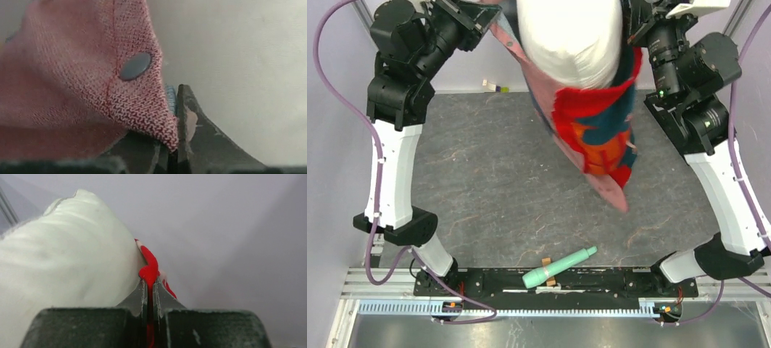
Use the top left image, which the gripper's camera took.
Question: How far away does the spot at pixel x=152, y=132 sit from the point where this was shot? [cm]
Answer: 9.3

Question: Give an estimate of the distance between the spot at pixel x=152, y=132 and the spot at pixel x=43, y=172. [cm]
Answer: 5.9

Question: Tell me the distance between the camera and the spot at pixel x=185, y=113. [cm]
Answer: 10.8

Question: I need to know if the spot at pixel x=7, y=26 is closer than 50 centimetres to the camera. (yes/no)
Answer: No.

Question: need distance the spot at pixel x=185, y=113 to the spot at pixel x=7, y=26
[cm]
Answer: 77.6

